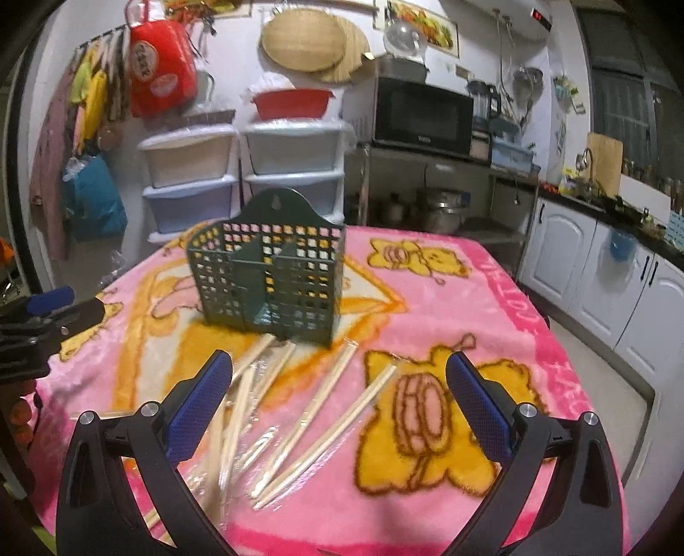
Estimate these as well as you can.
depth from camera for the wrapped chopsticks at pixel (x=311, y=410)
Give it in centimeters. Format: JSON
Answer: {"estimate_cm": 21.1}
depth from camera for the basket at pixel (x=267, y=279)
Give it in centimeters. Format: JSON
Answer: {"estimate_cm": 27.0}
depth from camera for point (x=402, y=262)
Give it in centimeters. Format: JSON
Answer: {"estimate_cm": 49.3}
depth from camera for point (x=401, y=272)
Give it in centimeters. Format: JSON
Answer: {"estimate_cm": 45.6}
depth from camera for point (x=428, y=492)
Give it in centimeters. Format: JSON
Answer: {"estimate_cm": 14.0}
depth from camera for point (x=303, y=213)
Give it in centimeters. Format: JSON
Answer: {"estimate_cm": 29.6}
